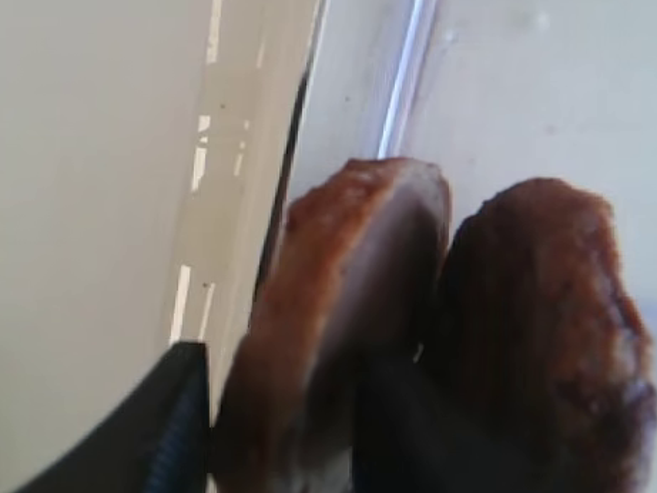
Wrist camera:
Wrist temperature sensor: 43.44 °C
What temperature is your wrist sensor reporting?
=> My wrist sensor is reporting 43.44 °C.
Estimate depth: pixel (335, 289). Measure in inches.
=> It's roughly 4.3 in from the lens.
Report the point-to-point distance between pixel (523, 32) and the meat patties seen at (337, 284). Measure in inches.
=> The distance is about 4.3 in.
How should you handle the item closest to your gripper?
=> Squeeze it gently and lift slowly, as it looks like soft food that could tear or be crushed.
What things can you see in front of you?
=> Two browned, meat-like pieces of food, a pale shiny surface with a raised edge, a beige panel on the left, and dark gripper fingers at the bottom.
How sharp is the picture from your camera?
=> Blurry, especially near the bottom
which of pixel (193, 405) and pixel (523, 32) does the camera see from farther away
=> Pixel (523, 32), it's more distant.
